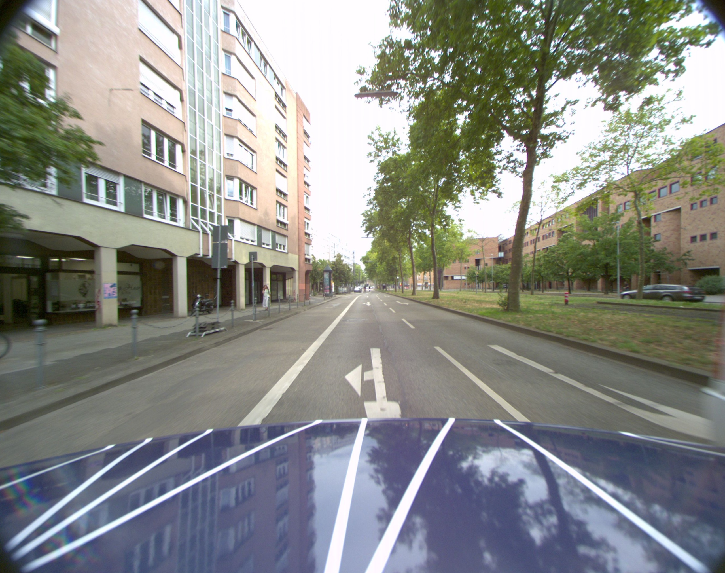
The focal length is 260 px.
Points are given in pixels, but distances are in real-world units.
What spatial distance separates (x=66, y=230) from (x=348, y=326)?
34.0 feet

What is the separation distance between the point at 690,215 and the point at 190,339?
57.4 meters

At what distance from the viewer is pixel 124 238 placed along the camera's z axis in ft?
35.0

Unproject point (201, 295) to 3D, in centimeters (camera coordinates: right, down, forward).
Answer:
(-1066, 56, 1725)

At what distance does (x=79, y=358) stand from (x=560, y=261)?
50213mm

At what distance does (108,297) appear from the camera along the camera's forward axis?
10067 mm

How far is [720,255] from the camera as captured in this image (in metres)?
30.9

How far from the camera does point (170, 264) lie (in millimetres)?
15174

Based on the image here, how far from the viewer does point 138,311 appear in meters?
13.6

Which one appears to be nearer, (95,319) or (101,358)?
(101,358)

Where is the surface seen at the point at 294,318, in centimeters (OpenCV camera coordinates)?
(-380, 182, 1467)

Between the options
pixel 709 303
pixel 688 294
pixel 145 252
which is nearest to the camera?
pixel 145 252

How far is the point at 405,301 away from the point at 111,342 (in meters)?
22.0

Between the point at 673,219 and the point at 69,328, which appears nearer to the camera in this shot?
the point at 69,328

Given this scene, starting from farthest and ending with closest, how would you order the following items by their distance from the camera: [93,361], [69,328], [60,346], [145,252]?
[145,252] > [69,328] > [60,346] > [93,361]

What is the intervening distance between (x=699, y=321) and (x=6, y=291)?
27.1 meters

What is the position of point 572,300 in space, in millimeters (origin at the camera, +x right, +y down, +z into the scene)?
(16031, 1089, 19371)

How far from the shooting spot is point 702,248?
108 feet

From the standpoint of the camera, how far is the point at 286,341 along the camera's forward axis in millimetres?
8428

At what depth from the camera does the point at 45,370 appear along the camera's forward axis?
543cm

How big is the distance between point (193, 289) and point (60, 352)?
1034 centimetres

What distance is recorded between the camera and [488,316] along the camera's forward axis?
11.0 m

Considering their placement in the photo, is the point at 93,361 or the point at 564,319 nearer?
the point at 93,361
